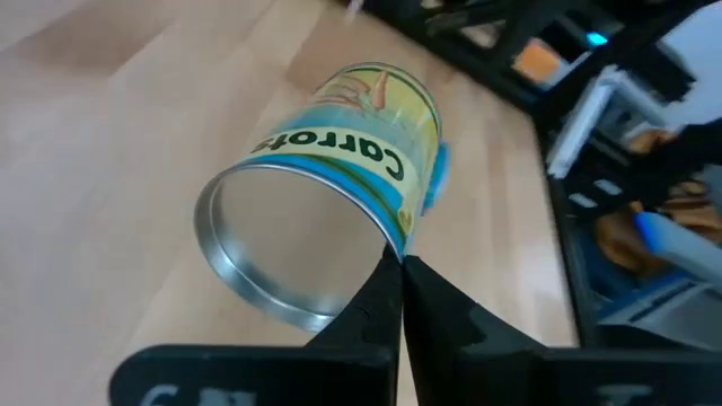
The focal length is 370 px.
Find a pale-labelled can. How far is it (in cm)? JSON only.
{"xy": [305, 210], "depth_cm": 13.2}
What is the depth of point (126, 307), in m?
0.178
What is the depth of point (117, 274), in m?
0.183
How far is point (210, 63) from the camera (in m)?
0.290
